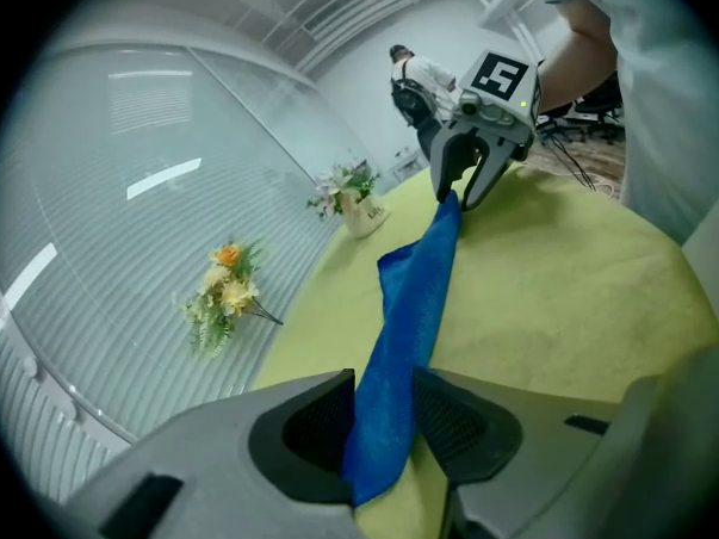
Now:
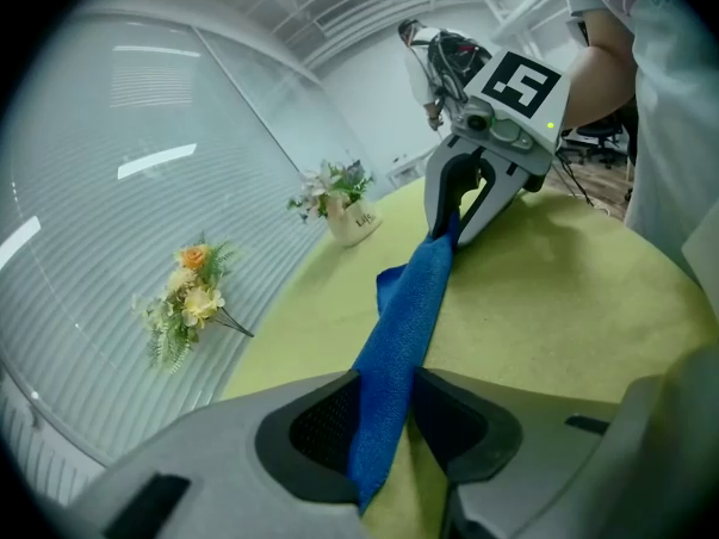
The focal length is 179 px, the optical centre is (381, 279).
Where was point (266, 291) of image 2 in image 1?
[290, 284]
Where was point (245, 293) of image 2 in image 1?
[272, 287]
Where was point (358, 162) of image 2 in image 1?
[365, 162]
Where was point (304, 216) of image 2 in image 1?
[321, 214]
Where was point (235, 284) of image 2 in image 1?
[263, 278]
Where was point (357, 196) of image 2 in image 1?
[366, 192]
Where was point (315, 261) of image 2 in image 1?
[333, 254]
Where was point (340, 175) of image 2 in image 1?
[351, 175]
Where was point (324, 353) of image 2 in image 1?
[353, 319]
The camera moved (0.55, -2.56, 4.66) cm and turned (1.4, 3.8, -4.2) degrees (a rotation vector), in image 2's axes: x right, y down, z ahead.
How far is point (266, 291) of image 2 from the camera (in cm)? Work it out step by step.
Same point in image 1: (290, 284)
Lens distortion: too large to triangulate
Estimated depth ≈ 43.6 cm
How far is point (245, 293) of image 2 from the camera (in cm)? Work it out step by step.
Same point in image 1: (272, 287)
Lens distortion: too large to triangulate
Estimated depth ≈ 38.0 cm
